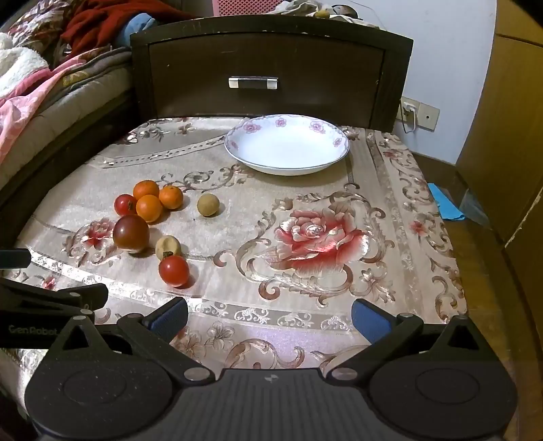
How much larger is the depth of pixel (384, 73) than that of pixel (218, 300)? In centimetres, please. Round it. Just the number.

12

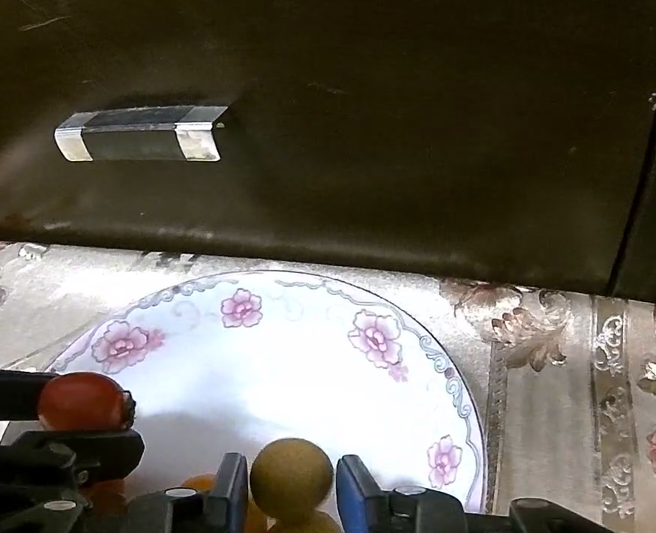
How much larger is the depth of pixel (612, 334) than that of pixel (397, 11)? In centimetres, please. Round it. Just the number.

4

